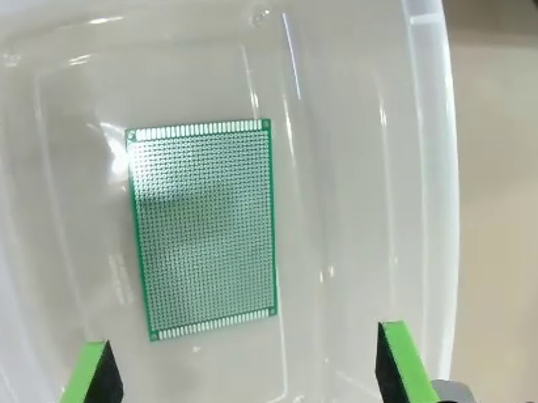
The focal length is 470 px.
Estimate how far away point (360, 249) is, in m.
0.267
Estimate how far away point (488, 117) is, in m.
0.327
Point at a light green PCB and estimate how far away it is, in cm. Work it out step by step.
Location: (203, 232)
Endpoints: (197, 124), (215, 327)
Span in pixels = sqrt((215 - 197)**2 + (327 - 124)**2) = 204 px
Real span ~ 12.1 cm
Distance from the camera = focal length * real span / span in pixels = 470 * 12.1 / 204 = 27.9 cm
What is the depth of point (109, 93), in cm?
23.4
